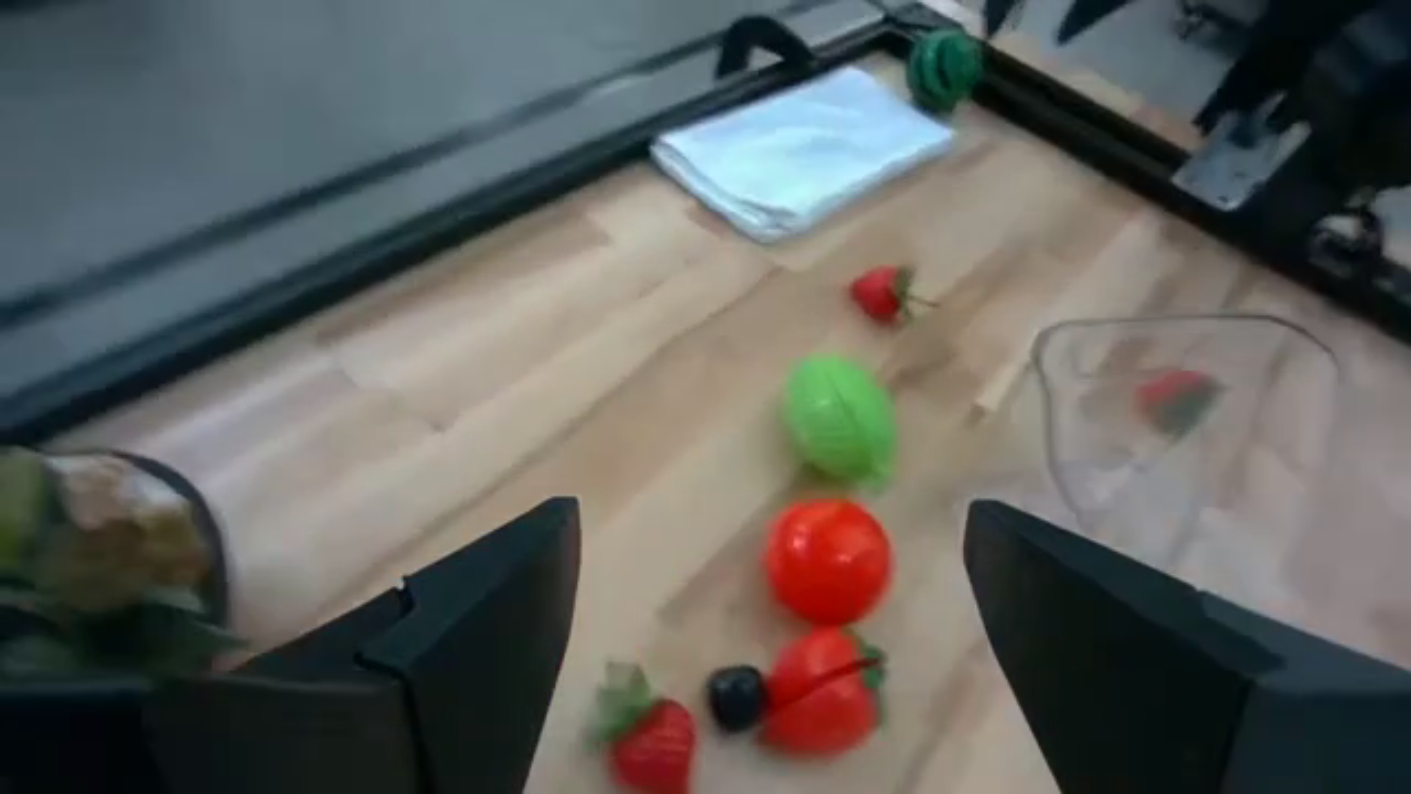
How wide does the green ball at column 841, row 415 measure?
Around 0.052 metres across.

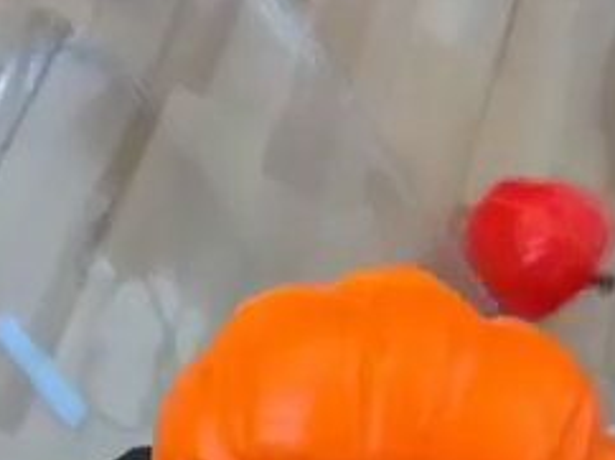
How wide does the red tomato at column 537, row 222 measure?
Around 0.056 metres across.

